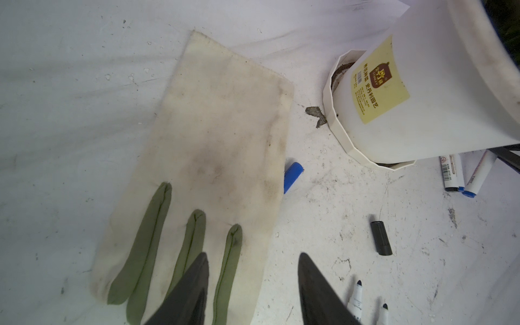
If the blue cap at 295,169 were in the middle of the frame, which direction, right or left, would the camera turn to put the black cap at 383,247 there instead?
right
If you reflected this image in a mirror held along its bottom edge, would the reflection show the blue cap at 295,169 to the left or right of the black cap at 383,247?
left
